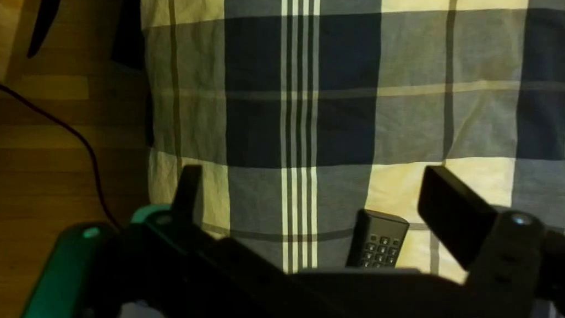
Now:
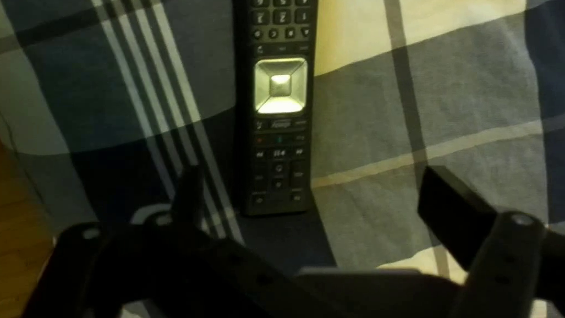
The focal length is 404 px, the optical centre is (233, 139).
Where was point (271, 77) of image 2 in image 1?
hidden
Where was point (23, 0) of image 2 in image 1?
[245, 218]
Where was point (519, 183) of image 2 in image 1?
out of view
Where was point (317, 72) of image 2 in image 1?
hidden
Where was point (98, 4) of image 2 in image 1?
[285, 233]
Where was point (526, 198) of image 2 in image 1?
out of view
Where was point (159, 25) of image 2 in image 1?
[312, 250]
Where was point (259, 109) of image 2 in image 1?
hidden
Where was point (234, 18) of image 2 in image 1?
[350, 255]
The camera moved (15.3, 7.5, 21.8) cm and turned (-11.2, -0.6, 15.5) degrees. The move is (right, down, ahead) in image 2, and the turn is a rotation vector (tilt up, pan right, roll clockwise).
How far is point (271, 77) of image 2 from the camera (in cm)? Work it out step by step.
Match in image 1: hidden, so can't triangulate
Depth ≈ 24.7 cm
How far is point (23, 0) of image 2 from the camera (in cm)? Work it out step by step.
Match in image 1: (245, 218)
Lens distortion: small
Without the rotation = (245, 218) rotated by (11.2, 0.6, -15.5) degrees = (259, 132)
Parallax in x = 259 - 23 = 236 px
Pixels from centre = 259 - 233 = 26 px
Depth = (focal length * move right - pixels from centre * move ahead) / parallax = (404 * 15.3 - 26 * 21.8) / 236 = (6181.2 - 566.8) / 236 = 5614.4 / 236 = 23.8 cm
